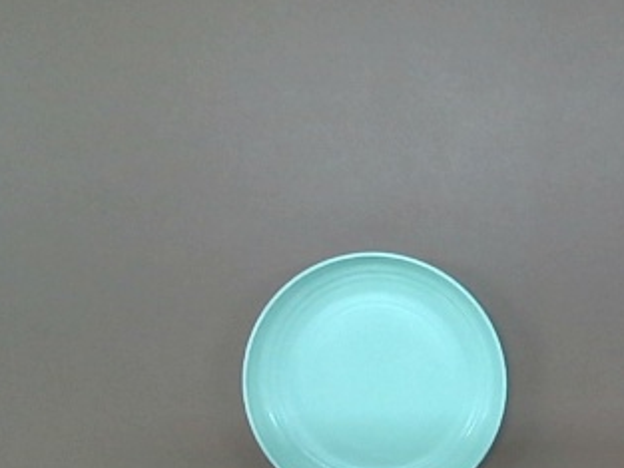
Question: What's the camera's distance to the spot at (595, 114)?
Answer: Along the camera's viewing axis, the spot at (595, 114) is 56.5 centimeters out.

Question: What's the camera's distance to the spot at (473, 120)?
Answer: Along the camera's viewing axis, the spot at (473, 120) is 58.2 centimeters out.

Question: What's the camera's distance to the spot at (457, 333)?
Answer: Along the camera's viewing axis, the spot at (457, 333) is 57.1 centimeters out.

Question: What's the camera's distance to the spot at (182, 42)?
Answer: Along the camera's viewing axis, the spot at (182, 42) is 62.3 centimeters out.

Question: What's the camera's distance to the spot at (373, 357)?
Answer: Along the camera's viewing axis, the spot at (373, 357) is 58.5 centimeters out.

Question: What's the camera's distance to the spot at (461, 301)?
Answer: Along the camera's viewing axis, the spot at (461, 301) is 56.1 centimeters out.

